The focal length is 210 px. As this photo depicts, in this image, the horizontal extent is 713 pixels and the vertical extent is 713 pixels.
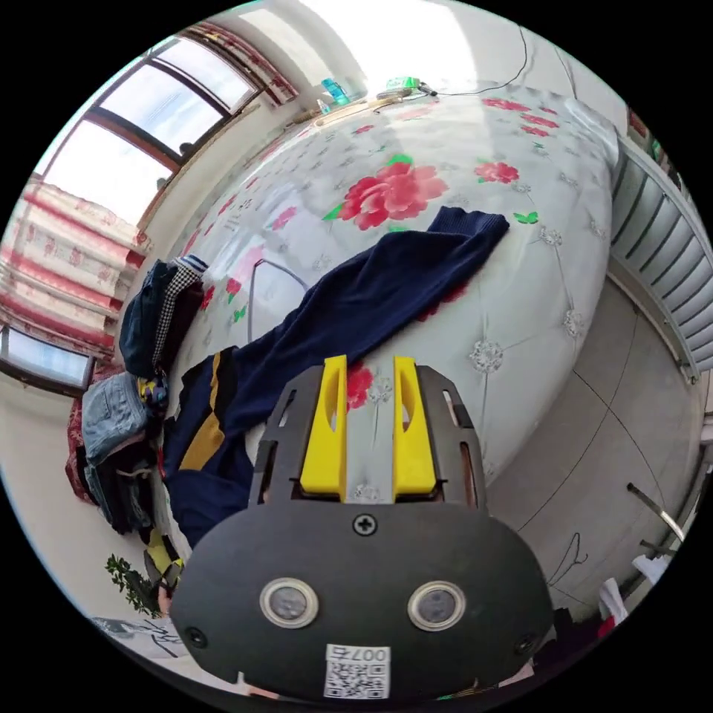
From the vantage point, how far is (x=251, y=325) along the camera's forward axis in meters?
0.39

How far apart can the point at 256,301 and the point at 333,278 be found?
0.22 m

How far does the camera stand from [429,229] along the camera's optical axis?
0.846ft

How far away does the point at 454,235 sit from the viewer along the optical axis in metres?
0.23

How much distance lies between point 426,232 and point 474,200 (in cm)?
13.2

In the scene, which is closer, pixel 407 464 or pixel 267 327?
pixel 407 464

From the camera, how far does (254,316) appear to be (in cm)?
39.7

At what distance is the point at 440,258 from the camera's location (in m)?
0.24

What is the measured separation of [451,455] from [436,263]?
253mm

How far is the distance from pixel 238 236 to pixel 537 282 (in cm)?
82.7

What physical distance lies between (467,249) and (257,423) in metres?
0.41

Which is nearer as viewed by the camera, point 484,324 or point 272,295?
point 484,324

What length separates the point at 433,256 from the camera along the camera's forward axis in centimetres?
24.5

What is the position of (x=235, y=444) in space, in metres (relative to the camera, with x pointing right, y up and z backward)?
(-0.221, -0.148, -0.321)

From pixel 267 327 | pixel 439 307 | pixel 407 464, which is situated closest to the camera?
pixel 407 464

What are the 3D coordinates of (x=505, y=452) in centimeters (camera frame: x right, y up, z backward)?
(15.1, -9.2, -16.9)

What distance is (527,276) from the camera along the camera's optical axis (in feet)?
0.63

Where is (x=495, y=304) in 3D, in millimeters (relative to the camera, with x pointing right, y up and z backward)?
(161, 68, -206)

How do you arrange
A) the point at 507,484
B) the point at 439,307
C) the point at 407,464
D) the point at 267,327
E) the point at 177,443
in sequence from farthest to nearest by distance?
1. the point at 177,443
2. the point at 267,327
3. the point at 439,307
4. the point at 507,484
5. the point at 407,464

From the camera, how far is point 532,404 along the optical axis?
0.17 meters

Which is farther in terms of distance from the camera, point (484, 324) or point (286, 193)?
point (286, 193)

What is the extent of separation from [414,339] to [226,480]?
415 mm

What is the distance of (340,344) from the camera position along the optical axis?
279 millimetres
